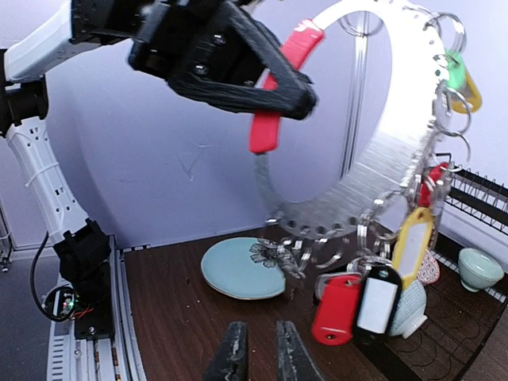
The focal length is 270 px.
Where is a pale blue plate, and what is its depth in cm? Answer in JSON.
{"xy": [236, 267], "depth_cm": 53.7}
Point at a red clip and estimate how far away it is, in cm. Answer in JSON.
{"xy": [305, 37], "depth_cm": 12.8}
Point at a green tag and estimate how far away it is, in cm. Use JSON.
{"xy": [456, 63], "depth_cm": 8.4}
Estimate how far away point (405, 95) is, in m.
0.101
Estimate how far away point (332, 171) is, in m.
0.866
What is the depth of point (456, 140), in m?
0.527
